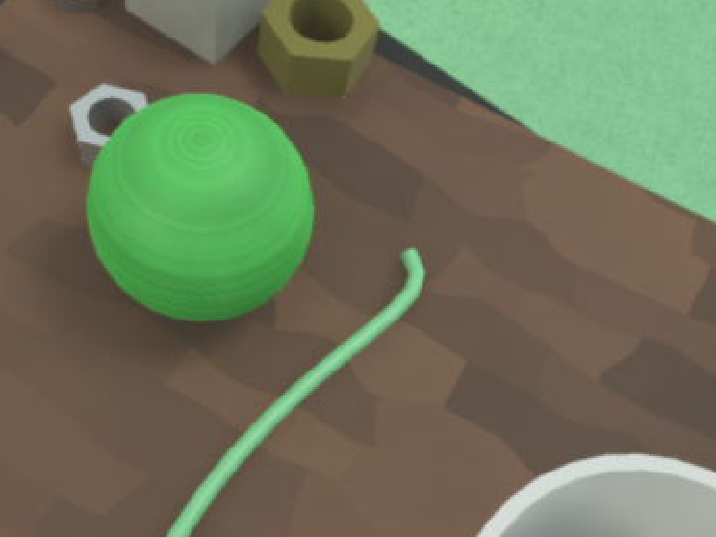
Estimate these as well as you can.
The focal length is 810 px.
> How much distance separates the camera from the spot at pixel (393, 301)? (Unit: m)
About 0.273 metres
> What is the Euclidean distance between the spot at pixel (289, 201) and the spot at pixel (214, 380)? (Unit: m)
About 0.066 metres
> the depth at the ball @ (199, 206)? (Unit: m)
About 0.211 metres
